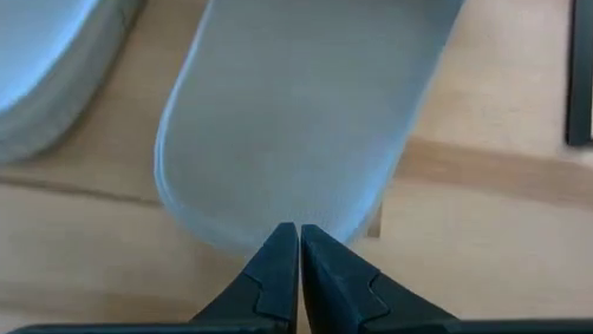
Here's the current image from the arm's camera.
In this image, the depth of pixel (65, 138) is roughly 5.6 in.
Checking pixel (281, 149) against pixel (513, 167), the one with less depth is pixel (281, 149).
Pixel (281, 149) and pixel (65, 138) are 3.3 in apart.
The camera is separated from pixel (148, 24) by 6.2 in.
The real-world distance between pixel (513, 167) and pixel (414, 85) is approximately 2.5 in.
